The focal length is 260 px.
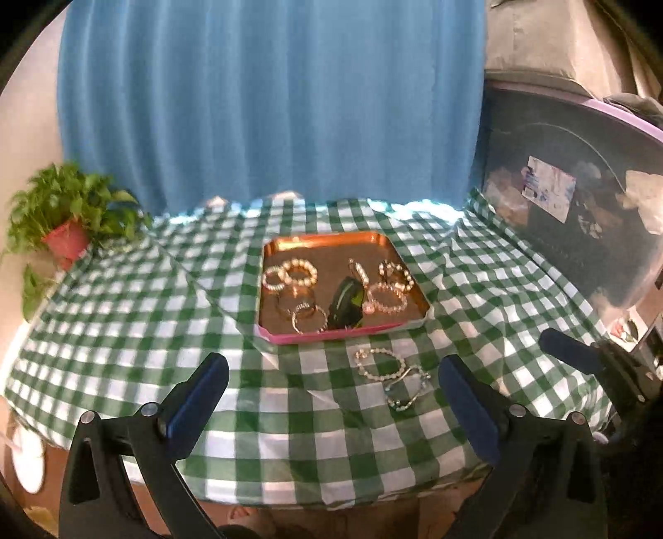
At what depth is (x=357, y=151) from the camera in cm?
55.8

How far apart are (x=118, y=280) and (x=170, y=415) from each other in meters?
0.533

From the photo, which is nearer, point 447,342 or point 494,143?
point 447,342

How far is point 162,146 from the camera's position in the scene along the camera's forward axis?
1.523 feet

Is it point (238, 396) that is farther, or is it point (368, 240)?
point (368, 240)

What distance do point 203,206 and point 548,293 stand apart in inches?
35.47

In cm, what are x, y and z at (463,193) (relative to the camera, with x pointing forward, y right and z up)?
(61.1, 36.4, 24.0)

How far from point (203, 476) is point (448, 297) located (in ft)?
1.419

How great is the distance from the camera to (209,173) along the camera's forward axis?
59.2 centimetres

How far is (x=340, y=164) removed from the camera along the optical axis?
0.576 metres

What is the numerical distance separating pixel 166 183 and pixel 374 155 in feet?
1.773

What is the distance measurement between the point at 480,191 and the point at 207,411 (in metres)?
0.852

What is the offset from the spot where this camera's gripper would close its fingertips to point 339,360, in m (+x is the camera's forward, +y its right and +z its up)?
(0.174, 0.009, -0.065)

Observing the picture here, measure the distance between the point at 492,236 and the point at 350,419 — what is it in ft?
1.945

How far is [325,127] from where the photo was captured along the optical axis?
0.509 meters

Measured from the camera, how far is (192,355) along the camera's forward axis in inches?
11.51

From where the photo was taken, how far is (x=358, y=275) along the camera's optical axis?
441 mm

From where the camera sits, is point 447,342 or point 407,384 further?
point 447,342

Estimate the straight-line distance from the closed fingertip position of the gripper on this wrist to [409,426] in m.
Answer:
0.183

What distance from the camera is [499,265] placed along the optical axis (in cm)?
47.5

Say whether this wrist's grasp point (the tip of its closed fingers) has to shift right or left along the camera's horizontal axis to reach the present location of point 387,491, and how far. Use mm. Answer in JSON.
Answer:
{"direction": "right", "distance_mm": 53}

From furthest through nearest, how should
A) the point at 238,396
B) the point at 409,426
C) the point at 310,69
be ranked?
the point at 310,69
the point at 238,396
the point at 409,426

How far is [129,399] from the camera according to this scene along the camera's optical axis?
22.6cm

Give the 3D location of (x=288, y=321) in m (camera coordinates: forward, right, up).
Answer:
(0.353, -0.062, -0.059)

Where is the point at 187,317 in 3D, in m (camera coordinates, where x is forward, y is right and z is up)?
(0.345, -0.223, -0.058)

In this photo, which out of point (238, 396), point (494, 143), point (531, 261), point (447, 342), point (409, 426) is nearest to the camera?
point (409, 426)

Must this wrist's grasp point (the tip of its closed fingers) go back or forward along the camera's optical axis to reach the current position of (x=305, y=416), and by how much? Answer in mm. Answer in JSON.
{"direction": "forward", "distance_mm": 116}
